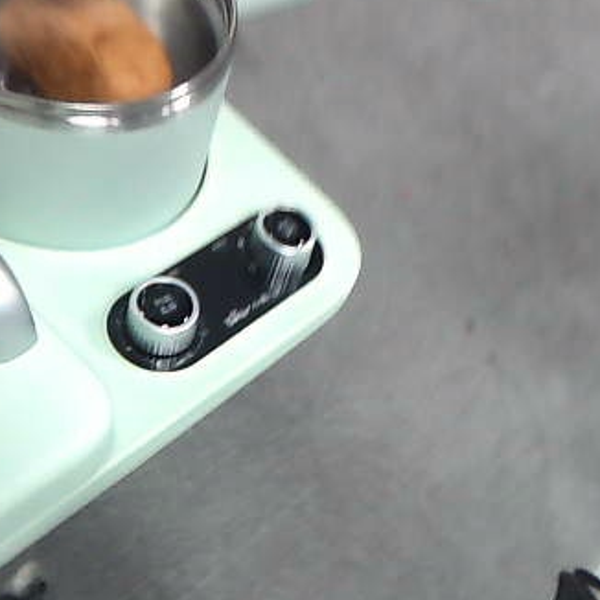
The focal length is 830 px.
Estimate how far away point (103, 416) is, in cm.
34.8
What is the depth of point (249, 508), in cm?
43.9
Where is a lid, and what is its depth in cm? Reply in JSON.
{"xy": [19, 35], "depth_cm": 39.0}
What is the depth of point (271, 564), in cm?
42.8
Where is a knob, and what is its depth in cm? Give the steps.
Pixel: (166, 306)
Edge pixels: (163, 276), (163, 356)
Span in pixels = 356 - 276 = 80 px
Physical span ≈ 3.9 cm
Distance from the camera = focal length * physical span / span in pixels = 830 * 3.9 / 80 = 40.5 cm
